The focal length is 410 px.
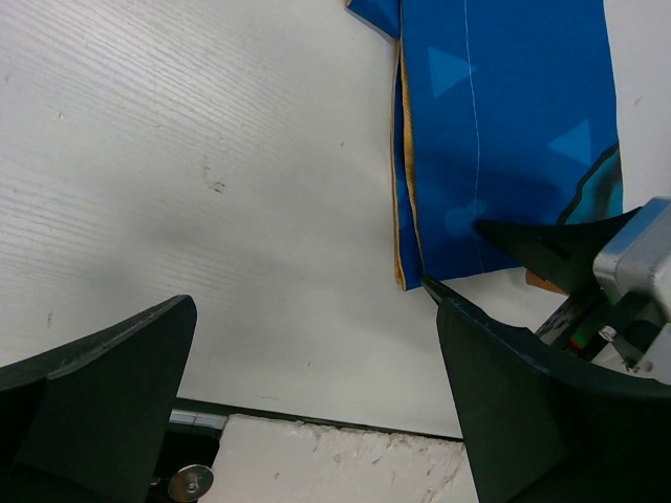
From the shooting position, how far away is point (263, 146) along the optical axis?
0.798 feet

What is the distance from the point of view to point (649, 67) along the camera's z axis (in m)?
0.35

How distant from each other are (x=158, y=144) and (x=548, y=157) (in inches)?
10.02

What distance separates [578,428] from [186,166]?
219 millimetres

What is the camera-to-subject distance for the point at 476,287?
0.34m

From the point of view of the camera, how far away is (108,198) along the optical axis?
0.22 meters

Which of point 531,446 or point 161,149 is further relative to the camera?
point 161,149

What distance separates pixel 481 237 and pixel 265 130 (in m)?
0.17

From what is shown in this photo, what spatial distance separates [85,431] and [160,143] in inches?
6.82

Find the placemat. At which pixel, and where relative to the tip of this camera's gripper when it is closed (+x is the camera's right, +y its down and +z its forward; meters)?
(503, 136), offset (0.122, -0.099, 0.126)

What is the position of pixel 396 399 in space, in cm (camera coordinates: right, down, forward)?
(5.5, 11.8, 34.1)

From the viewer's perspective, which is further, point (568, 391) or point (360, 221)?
point (360, 221)

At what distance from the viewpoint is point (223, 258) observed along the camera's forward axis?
25.1cm

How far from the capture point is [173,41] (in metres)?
0.21

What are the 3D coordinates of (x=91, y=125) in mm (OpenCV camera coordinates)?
(-122, -68, 206)

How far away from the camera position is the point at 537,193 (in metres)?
0.29

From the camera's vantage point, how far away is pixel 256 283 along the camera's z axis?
264 millimetres

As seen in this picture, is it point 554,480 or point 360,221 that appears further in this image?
point 360,221
